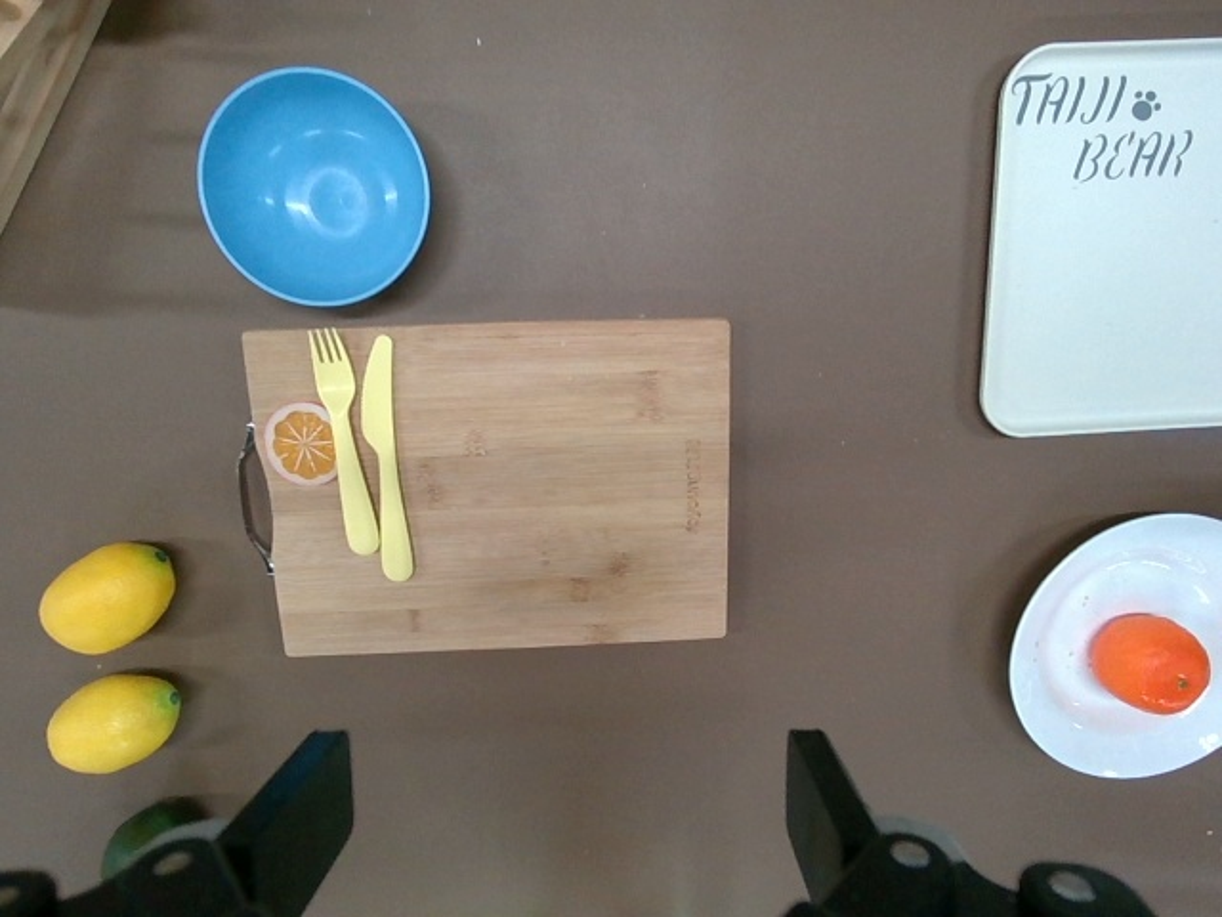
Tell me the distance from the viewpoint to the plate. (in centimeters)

About 59.1 centimetres.

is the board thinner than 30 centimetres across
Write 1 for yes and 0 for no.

1

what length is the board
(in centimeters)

About 35.0 centimetres.

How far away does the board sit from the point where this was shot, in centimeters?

About 52.7 centimetres.

